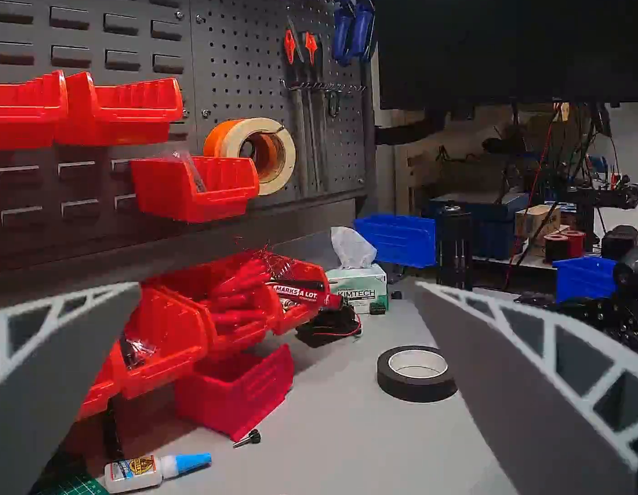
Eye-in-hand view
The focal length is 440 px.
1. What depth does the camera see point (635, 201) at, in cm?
167.2 cm.
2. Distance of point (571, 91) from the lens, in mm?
692 mm.
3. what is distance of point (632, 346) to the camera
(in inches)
12.7 in.
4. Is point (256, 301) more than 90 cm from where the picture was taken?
No.
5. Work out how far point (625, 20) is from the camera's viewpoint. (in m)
0.627 m.
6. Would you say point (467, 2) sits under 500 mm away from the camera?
No.
